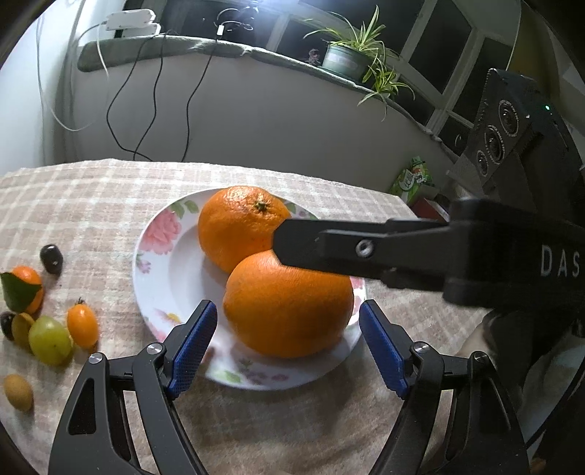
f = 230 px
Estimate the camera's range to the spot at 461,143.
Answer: 163.0 centimetres.
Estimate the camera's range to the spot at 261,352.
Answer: 11.0 centimetres.
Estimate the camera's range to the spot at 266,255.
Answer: 11.9 centimetres.
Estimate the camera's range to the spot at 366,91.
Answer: 52.5 centimetres.
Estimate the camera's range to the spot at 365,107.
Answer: 57.0 centimetres.
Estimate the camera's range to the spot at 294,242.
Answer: 8.5 centimetres.
